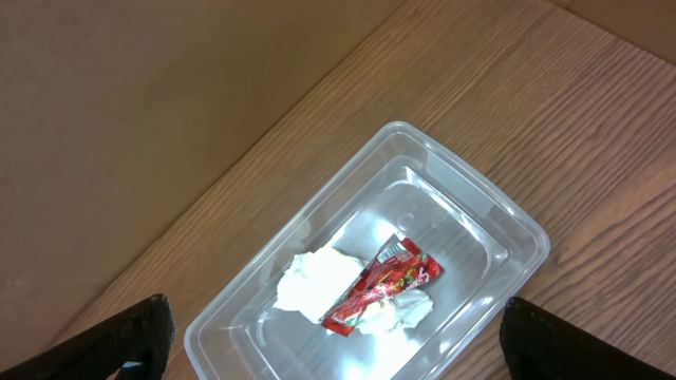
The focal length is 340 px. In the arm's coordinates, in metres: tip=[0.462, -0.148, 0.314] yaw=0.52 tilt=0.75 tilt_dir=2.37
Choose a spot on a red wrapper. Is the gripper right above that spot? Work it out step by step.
Red wrapper: at (402, 268)
Going straight down, the gripper lands at: (405, 296)
Offset right in the image ~ 0.000 m
Offset up in the image ~ 0.028 m
Image right, in the arm's axes = (cos(yaw), sin(yaw)) = (cos(0.52), sin(0.52)) = (0.868, 0.497)
Image up, in the arm's axes = (-sin(yaw), cos(yaw)) = (-0.497, 0.868)
Move = offset right * image right + offset up * image up = 0.000 * (0.868, 0.497) + 0.028 * (-0.497, 0.868) = (-0.014, 0.024) m
Target = tip + move = (0.462, -0.148) + (-0.014, 0.024) = (0.448, -0.124) m
Distance to move = sqrt((-0.014)**2 + 0.024**2) = 0.028 m
Lined up (within 0.02 m)? 0.028 >= 0.02, so no
